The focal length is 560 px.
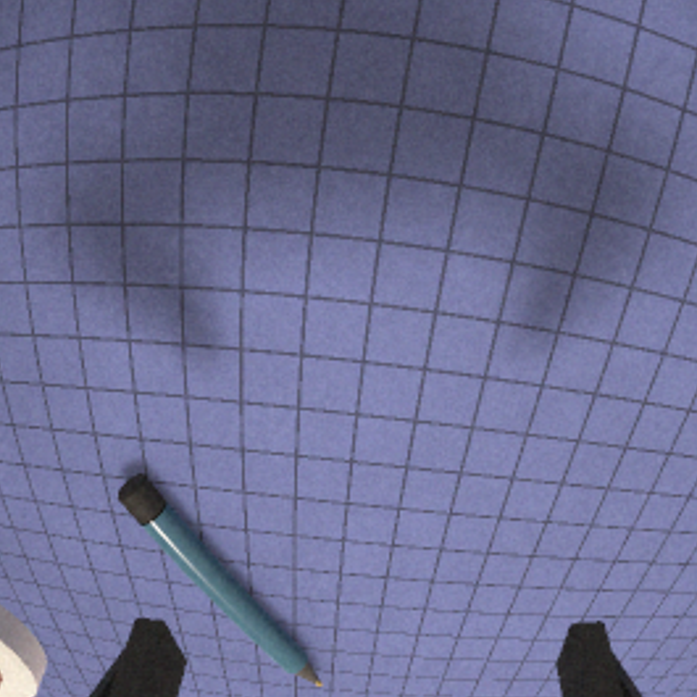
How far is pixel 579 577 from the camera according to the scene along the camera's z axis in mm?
191

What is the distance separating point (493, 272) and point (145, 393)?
0.11 m

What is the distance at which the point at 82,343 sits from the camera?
0.16 meters

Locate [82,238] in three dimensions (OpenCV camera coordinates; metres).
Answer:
(-0.076, -0.034, 0.147)

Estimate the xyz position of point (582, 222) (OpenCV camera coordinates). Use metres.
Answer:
(0.059, -0.035, 0.136)

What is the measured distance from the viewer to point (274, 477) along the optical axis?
0.585ft

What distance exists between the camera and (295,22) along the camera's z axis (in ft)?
0.40

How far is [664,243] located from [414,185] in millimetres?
69

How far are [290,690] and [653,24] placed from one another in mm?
298

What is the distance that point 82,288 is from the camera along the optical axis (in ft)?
0.51

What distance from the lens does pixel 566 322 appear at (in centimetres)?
14.8

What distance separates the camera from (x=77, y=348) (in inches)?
6.40

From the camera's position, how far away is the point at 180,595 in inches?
8.21
